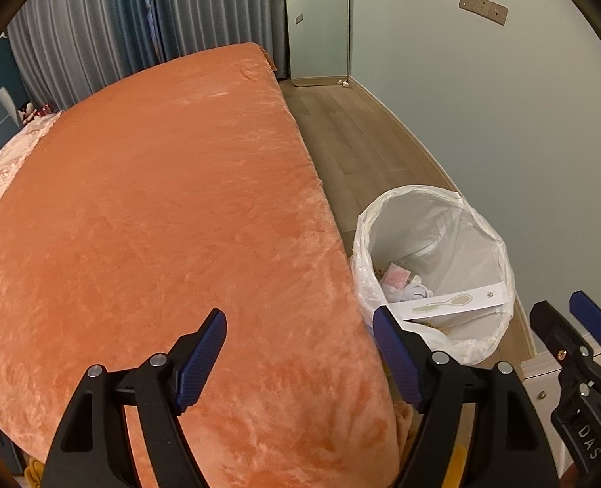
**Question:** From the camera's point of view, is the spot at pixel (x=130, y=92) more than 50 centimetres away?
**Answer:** Yes

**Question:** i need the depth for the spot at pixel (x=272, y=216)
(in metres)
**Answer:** Roughly 0.336 metres.

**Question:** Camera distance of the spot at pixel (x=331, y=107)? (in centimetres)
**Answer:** About 146.5 centimetres.

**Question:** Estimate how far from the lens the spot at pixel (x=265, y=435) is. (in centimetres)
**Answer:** 18.9 centimetres.

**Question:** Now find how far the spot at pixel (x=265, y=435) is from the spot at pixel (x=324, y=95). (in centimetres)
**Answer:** Somewhere around 190.8 centimetres.

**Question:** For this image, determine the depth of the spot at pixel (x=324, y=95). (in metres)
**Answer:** 1.571 metres, roughly.

